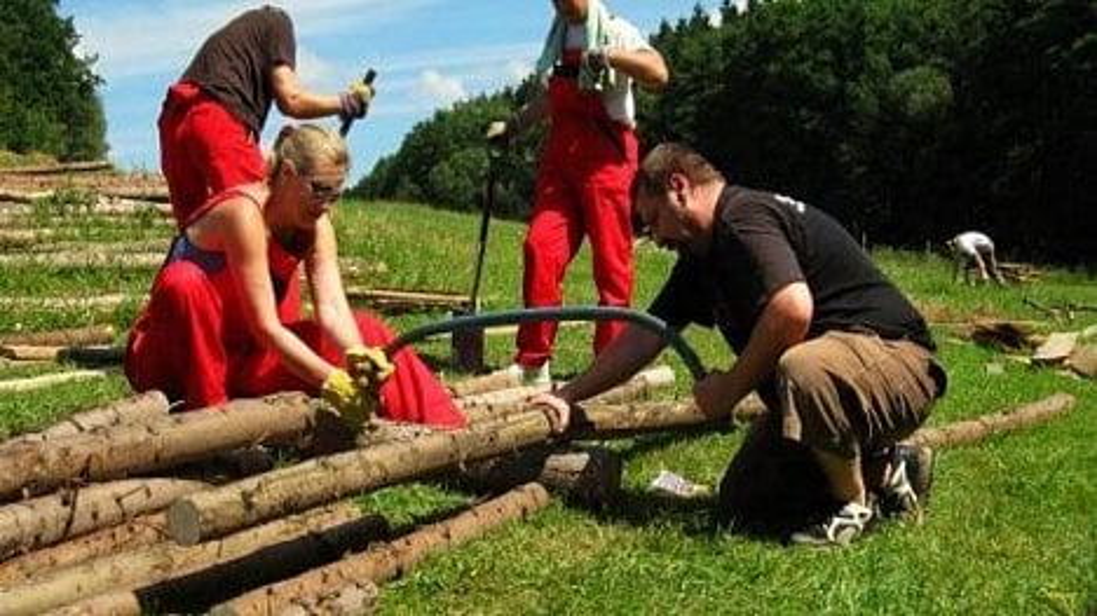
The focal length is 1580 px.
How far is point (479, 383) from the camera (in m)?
8.102
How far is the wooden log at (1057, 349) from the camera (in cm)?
1189.8
